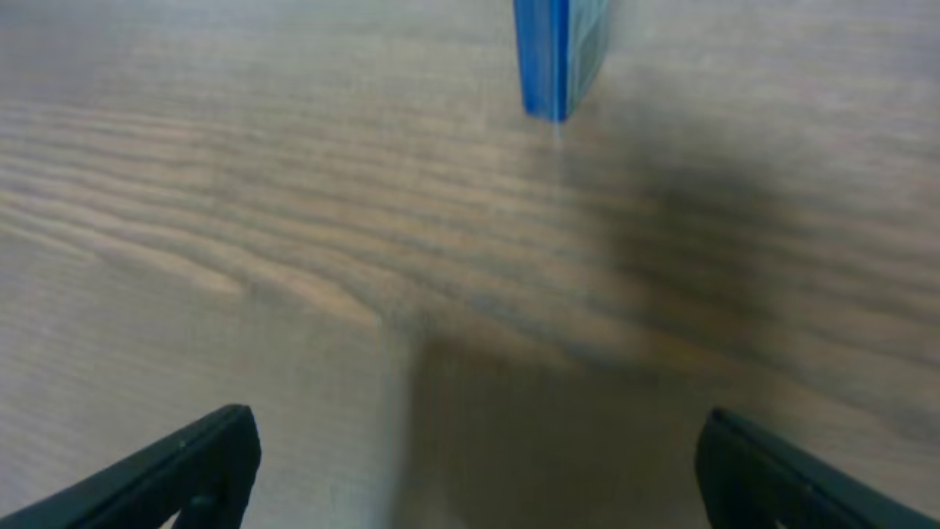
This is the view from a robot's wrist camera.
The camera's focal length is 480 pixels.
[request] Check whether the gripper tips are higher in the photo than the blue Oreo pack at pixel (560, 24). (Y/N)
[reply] N
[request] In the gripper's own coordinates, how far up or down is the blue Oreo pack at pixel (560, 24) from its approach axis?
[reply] 2.9 in up
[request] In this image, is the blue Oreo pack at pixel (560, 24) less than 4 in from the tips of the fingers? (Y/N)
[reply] N
